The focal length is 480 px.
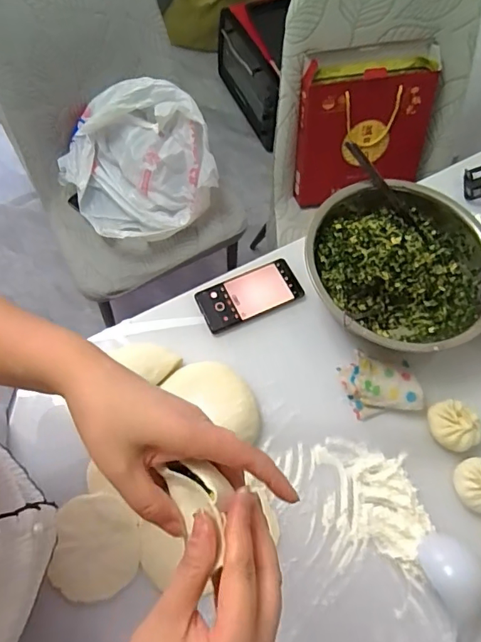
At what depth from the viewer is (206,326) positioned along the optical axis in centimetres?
74.0

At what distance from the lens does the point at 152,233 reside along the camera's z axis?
1.054 m

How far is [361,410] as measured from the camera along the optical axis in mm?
715

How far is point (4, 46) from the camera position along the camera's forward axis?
93.3 centimetres

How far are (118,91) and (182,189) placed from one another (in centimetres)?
26.6

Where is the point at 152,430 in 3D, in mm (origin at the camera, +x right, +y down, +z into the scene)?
(-55, 66, 299)

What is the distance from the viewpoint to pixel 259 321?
752 millimetres

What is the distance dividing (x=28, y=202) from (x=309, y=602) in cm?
173.1

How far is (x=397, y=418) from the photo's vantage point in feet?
2.402

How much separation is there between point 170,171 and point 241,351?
1.753ft

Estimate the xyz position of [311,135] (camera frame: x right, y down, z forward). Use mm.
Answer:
(158, -418, 1049)

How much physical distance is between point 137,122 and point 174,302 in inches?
23.29

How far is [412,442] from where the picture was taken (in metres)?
0.719

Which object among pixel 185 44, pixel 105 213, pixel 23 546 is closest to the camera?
pixel 23 546

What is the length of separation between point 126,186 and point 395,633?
95.5 cm

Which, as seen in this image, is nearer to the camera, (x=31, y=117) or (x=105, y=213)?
(x=31, y=117)

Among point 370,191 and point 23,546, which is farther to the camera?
point 370,191

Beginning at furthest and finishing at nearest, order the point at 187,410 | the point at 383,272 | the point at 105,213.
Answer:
1. the point at 105,213
2. the point at 383,272
3. the point at 187,410

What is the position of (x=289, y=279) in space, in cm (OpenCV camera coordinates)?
(7.7, -6.9, 77.9)

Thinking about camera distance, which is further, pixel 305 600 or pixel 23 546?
pixel 305 600

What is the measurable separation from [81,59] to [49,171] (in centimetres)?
31.7

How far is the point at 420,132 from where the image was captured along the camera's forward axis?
111.6 centimetres

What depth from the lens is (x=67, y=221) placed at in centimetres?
115.2
